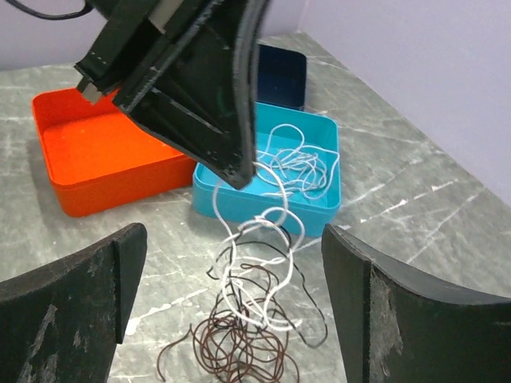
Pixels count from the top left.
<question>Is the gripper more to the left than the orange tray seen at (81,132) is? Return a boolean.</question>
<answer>false</answer>
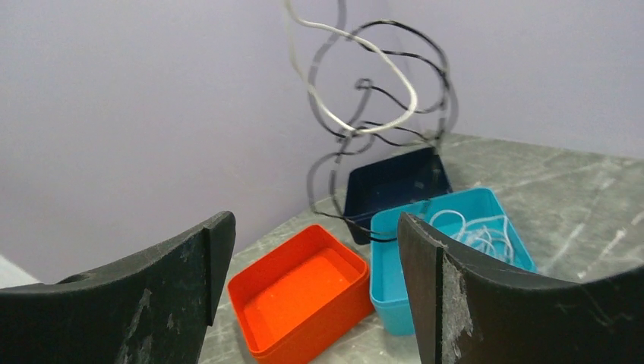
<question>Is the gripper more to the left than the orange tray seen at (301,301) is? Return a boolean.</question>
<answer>false</answer>
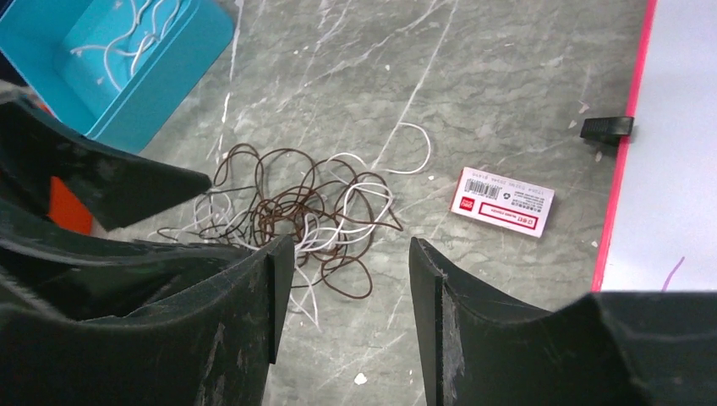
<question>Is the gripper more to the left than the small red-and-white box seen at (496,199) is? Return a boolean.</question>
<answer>true</answer>
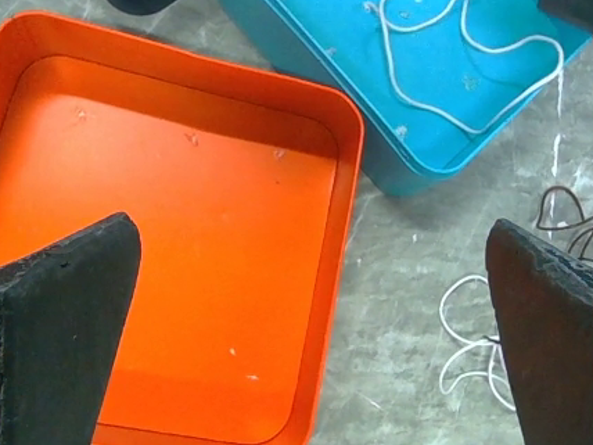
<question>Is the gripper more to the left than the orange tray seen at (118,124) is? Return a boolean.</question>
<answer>false</answer>
